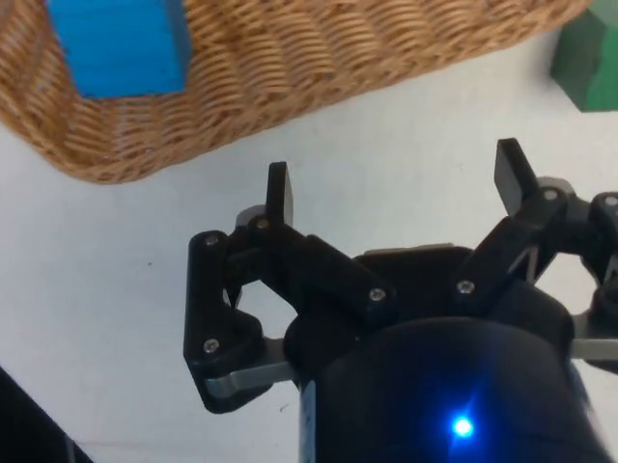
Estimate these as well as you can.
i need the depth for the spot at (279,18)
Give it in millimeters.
315

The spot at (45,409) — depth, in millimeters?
570

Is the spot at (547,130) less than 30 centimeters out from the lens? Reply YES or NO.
NO.

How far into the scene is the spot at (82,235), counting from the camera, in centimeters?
42.7

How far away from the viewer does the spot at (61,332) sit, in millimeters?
496

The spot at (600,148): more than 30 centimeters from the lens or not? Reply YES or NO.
YES.

